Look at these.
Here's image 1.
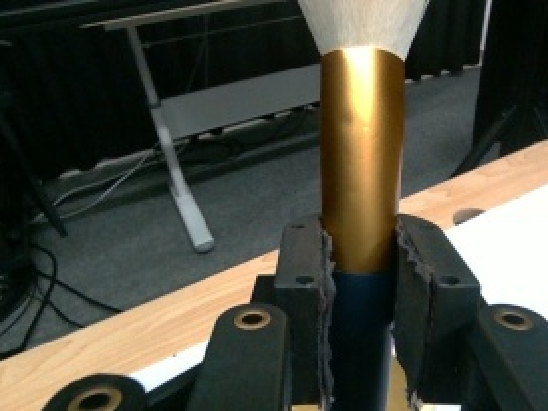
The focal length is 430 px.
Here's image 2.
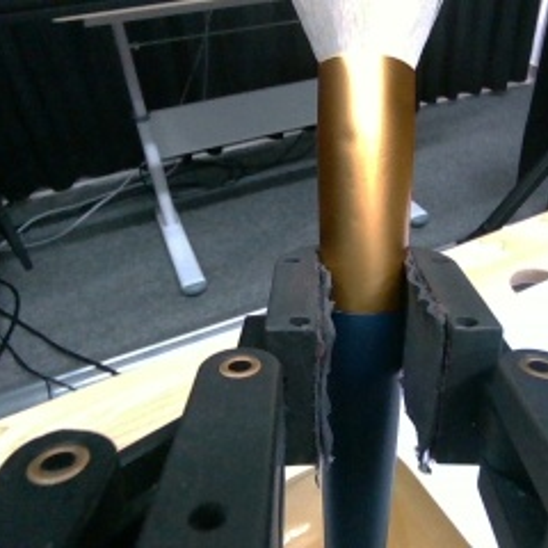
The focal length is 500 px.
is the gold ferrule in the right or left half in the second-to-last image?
Right

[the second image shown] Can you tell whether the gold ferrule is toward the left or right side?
Right

